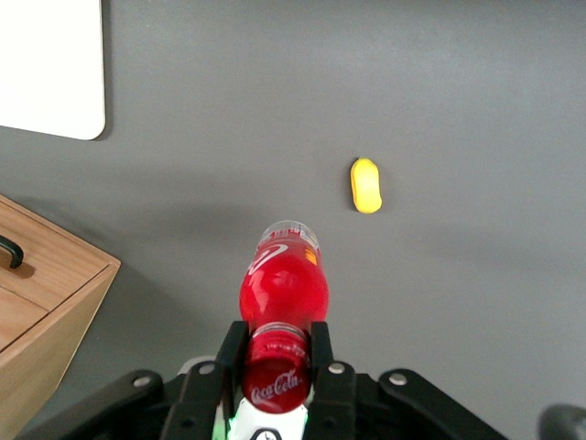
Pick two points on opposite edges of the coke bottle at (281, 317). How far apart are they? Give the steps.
Actual size ≈ 4.0 cm
Edge pixels: (242, 317), (325, 317)
Size in the image = 325 - 242 = 83 px
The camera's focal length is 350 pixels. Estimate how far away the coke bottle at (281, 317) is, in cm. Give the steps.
Distance from the camera = focal length * actual size / size in the image = 350 * 4.0 / 83 = 16.9 cm
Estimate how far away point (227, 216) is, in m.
0.587
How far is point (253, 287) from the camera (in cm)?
17.1
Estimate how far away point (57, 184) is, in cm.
57.9
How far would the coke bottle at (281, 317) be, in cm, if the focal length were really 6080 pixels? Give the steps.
Distance from the camera = focal length * actual size / size in the image = 6080 * 4.0 / 83 = 293.0 cm
